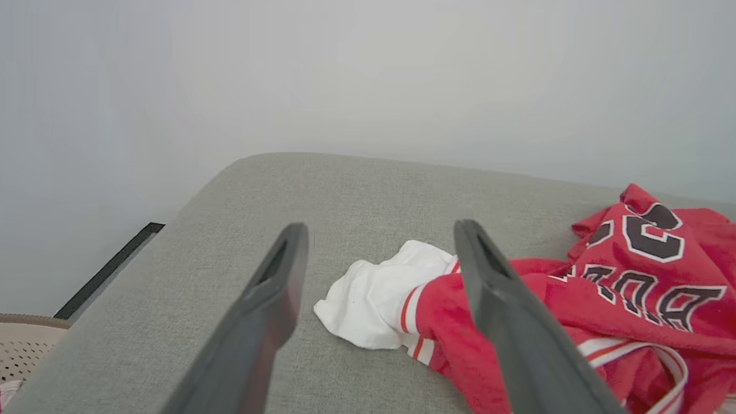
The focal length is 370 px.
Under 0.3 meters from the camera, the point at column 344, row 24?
No.
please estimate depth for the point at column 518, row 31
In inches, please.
Estimated at 21.6 inches.
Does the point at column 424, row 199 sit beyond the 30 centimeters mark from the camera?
Yes.
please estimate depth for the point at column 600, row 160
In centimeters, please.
The point at column 600, row 160 sits about 64.4 centimeters away.
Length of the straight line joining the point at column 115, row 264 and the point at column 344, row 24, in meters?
Roughly 0.714 meters.
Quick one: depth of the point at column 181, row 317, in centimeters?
Estimated at 30.0 centimeters.
